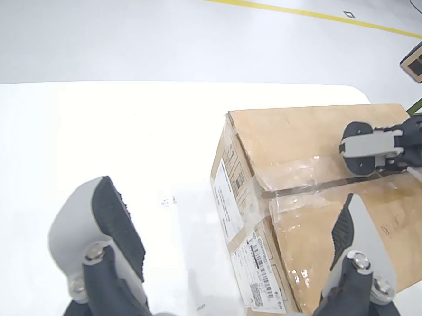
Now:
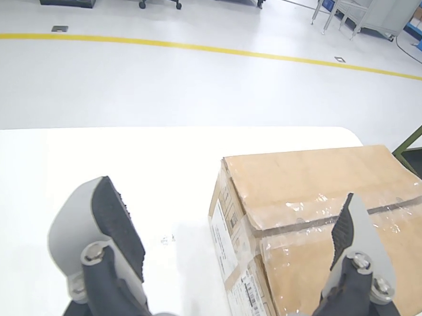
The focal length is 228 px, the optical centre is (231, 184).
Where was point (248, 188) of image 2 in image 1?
[257, 146]
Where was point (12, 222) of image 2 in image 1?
[3, 184]
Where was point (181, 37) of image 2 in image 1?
out of view
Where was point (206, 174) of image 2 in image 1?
[207, 134]
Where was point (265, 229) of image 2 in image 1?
[274, 190]
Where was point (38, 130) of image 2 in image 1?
[24, 86]
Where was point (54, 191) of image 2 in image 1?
[46, 151]
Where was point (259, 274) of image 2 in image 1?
[268, 237]
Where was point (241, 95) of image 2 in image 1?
[242, 52]
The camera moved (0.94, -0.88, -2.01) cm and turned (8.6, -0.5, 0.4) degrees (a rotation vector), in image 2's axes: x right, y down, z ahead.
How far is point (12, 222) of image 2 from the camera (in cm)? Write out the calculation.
Match in image 1: (3, 184)
Lens distortion: too large to triangulate
Estimated depth ≈ 34.3 cm
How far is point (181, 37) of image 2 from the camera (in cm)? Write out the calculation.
Match in image 1: out of view, so can't triangulate
Estimated depth ≈ 214.4 cm
